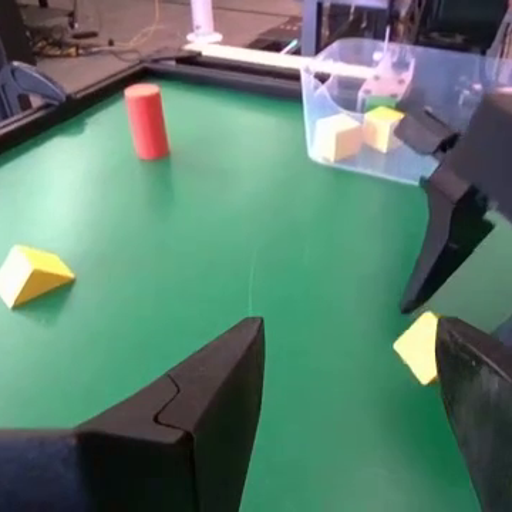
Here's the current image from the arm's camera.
> Homework: in the wrist camera image, how far above or below the gripper axis is the yellow cube located at 336,134? (Unit: centimeters)
2.1 up
> Under 20 centimeters from my fingertips to the red cylinder? Write 1 for yes and 0 for no.
0
> Quick one: depth of the yellow cube located at 336,134? (Unit: centimeters)
40.4
